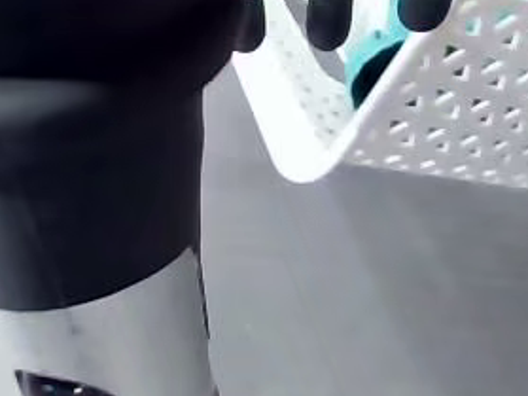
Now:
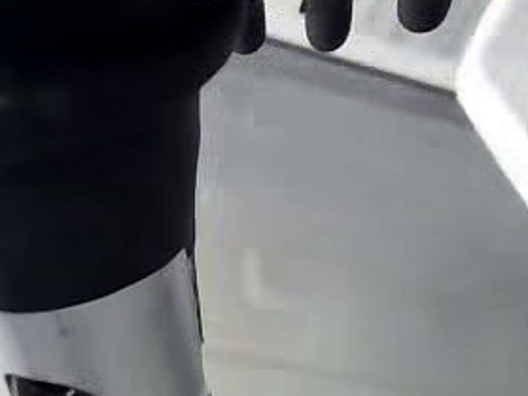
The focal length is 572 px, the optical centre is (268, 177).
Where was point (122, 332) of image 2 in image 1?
on the gripper
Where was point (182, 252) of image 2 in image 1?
on the gripper
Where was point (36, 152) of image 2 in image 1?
on the gripper
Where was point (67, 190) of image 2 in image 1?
on the gripper
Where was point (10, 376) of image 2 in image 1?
on the gripper
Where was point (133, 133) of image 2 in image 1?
on the gripper
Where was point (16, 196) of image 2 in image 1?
on the gripper
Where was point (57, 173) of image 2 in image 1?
on the gripper
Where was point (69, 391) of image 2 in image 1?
on the gripper
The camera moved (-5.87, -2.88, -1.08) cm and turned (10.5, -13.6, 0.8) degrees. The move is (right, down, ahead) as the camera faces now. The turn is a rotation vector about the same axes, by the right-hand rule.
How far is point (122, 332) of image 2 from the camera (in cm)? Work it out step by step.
Same point in image 1: it moves with the camera, so can't triangulate
Depth by eye ≈ 6.4 cm
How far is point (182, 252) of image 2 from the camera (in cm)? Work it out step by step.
Same point in image 1: it moves with the camera, so can't triangulate
Depth by eye ≈ 6.8 cm
